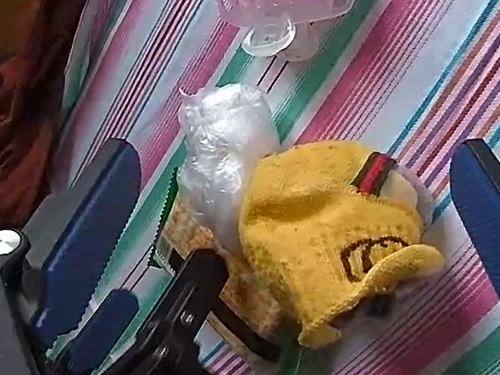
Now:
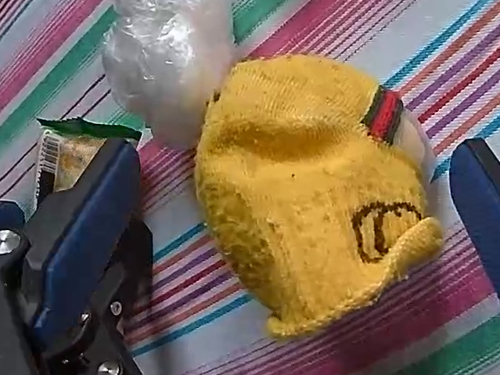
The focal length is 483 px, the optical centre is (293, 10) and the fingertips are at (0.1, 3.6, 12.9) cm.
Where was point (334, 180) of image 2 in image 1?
[326, 228]
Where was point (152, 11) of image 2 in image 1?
[212, 151]
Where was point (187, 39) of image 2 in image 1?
[236, 172]
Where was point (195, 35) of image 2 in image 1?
[242, 168]
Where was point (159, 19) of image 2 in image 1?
[216, 158]
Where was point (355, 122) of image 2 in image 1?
[345, 185]
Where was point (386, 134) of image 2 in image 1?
[373, 188]
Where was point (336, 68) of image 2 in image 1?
[332, 148]
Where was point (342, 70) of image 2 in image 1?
[337, 149]
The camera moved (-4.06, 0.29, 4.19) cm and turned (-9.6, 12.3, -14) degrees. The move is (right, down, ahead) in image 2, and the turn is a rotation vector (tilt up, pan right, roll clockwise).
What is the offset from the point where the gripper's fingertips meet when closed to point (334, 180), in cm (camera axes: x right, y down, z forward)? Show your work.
Match in image 1: (326, 228)
Lens distortion: noticeable, but triangulation still works here
Without the rotation = (326, 228) rotated by (9.6, -12.3, 14) degrees = (181, 129)
Shift in x = 181 - 334 = -153 px
Pixels from centre = 181 - 293 = -112 px
Depth = (focal length * move right - pixels from centre * move ahead) / shift = (483 * (-4.06) - (-112) * 4.19) / (-153) = (-1960.98 - (-469.28)) / (-153) = -1491.7 / (-153) = 9.7 cm
Right of the camera ~ 0.9 cm
Down from the camera ~ 3.6 cm
From the fingertips = (right, down, depth) - fingertips = (0.9, 3.6, 9.7) - (0.1, 3.6, 12.9) = (0.8, 0.0, -3.2) cm
Between the fingers? maybe
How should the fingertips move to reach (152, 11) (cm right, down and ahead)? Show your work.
Match in image 1: (212, 151)
Lens distortion: small
Without the rotation = (212, 151) rotated by (9.6, -12.3, 14) degrees = (81, 36)
Shift in x = 81 - 152 = -71 px
Pixels from centre = 81 - 293 = -212 px
Depth = (focal length * move right - pixels from centre * move ahead) / shift = (483 * (-4.06) - (-212) * 4.19) / (-71) = (-1960.98 - (-888.28)) / (-71) = -1072.7 / (-71) = 15.1 cm
Right of the camera = (x - centre x) * depth / focal length = (152 - 293) * 15.1 / 483 = -4.4 cm
Down from the camera = (y - centre y) * depth / focal length = (11 - 10) * 15.1 / 483 = 0.0 cm
From the fingertips = (right, down, depth) - fingertips = (-4.4, 0.0, 15.1) - (0.1, 3.6, 12.9) = (-4.5, -3.6, 2.2) cm
Between the fingers? no
